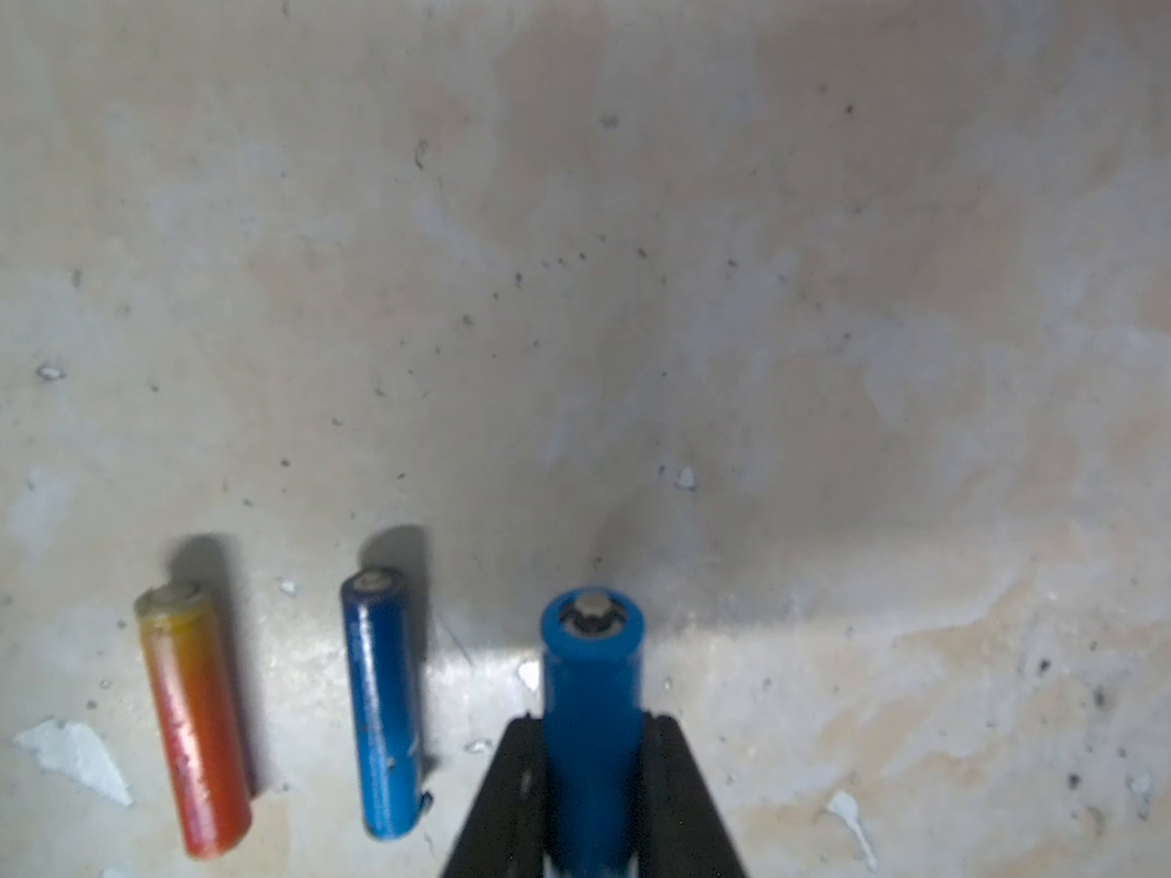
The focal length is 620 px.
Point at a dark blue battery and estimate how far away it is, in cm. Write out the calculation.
Pixel: (383, 701)
Endpoints: (371, 566), (398, 837)
Size in the image = sqrt((398 - 371)**2 + (837 - 566)**2) = 272 px
Actual size ~ 4.4 cm
Distance = focal length * actual size / size in the image = 620 * 4.4 / 272 = 10.0 cm
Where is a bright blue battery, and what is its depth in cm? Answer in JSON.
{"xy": [591, 661], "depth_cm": 7.6}
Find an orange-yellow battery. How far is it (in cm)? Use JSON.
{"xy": [195, 716], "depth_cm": 9.7}
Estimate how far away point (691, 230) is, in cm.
10.0
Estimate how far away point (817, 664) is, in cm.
11.8
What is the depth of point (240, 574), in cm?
10.2
